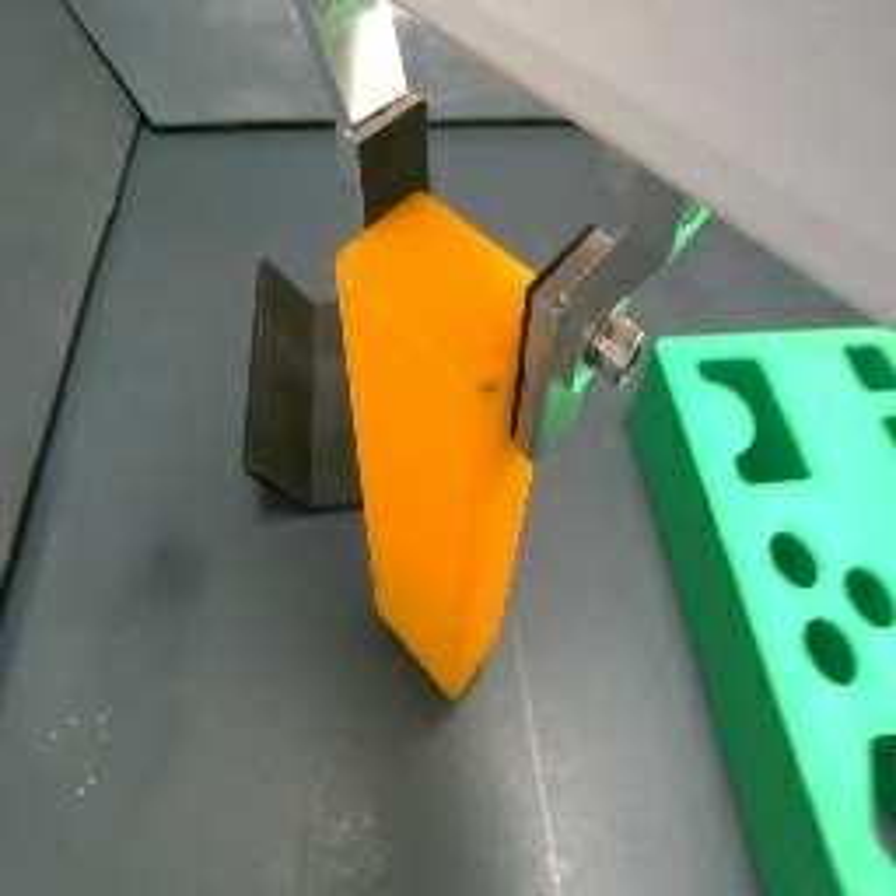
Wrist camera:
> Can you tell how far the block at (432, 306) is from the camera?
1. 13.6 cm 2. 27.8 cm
1
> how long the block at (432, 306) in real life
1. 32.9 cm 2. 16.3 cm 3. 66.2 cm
2
